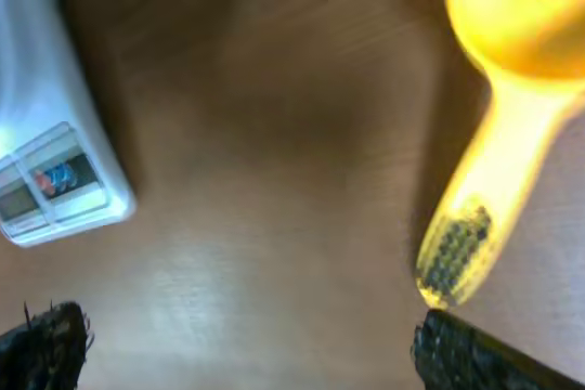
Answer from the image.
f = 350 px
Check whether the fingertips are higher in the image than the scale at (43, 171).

No.

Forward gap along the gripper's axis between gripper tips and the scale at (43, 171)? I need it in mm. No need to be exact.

I'd say 148 mm.

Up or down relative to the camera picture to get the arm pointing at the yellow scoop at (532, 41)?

Up from the camera's view.

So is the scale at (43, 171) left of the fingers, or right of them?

Hmm, left.

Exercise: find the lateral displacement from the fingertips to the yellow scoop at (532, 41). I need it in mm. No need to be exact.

Roughly 86 mm to the right for the yellow scoop at (532, 41).

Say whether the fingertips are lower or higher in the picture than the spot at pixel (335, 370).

The fingertips are higher in the picture.

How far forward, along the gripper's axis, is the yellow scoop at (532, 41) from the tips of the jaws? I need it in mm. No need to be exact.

Around 48 mm to go.

